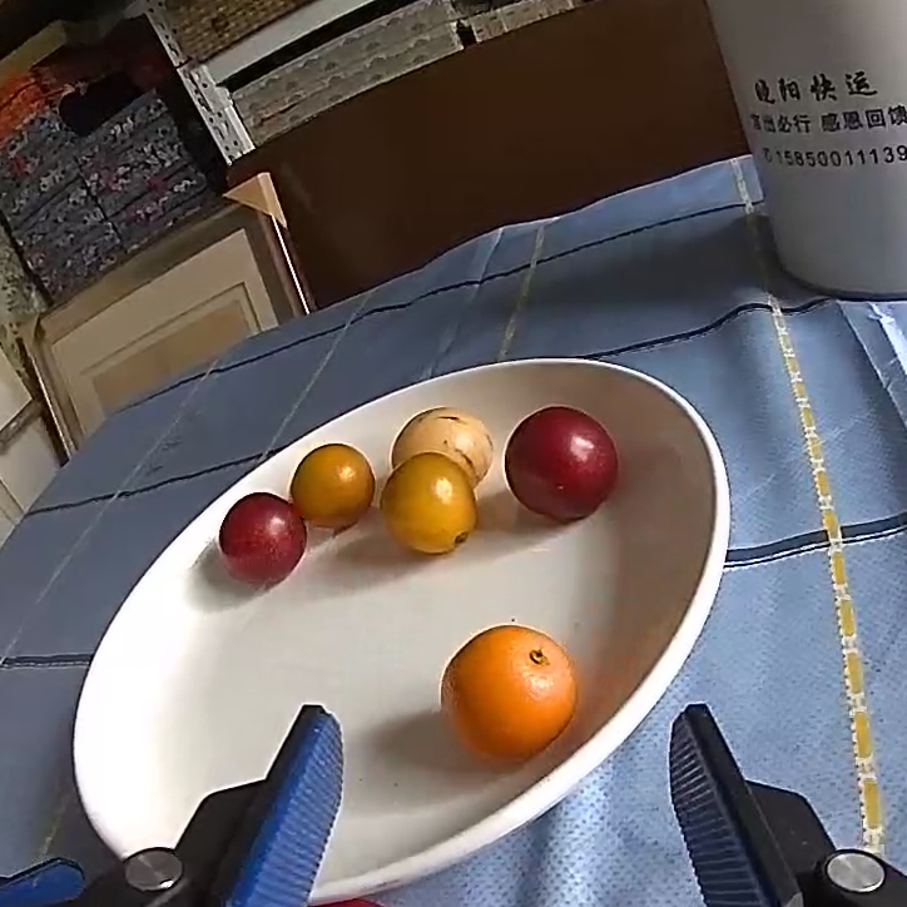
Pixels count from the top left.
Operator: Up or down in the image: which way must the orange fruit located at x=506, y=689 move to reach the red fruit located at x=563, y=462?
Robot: up
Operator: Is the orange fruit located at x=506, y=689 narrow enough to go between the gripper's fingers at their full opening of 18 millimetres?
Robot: no
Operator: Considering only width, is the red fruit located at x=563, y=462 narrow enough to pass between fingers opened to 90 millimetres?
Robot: yes
